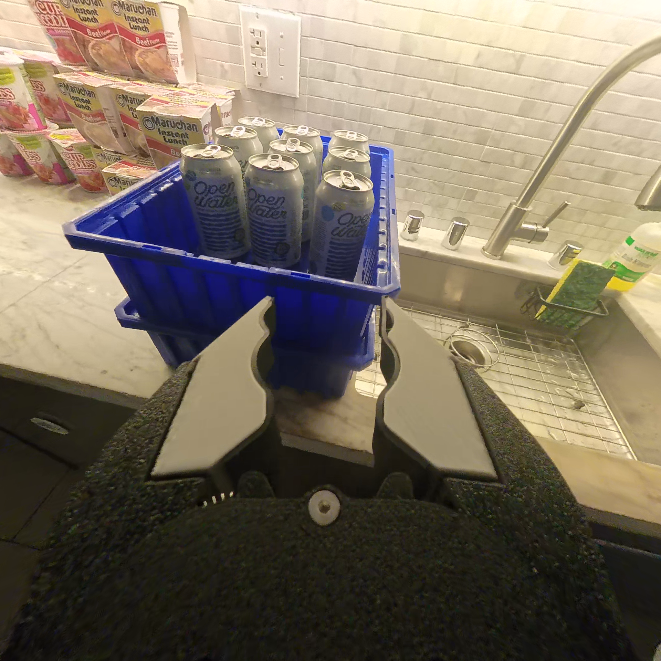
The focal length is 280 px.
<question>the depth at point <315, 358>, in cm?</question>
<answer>Close to 28.6 centimeters.</answer>
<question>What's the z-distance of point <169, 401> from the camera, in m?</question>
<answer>About 0.078 meters.</answer>
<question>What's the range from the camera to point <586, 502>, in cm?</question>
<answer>It's 31.4 centimeters away.</answer>
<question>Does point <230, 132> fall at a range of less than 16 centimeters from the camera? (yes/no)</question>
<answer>no</answer>
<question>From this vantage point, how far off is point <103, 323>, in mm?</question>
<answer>400 millimeters.</answer>
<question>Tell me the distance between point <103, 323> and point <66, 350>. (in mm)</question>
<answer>My estimate is 55 millimeters.</answer>
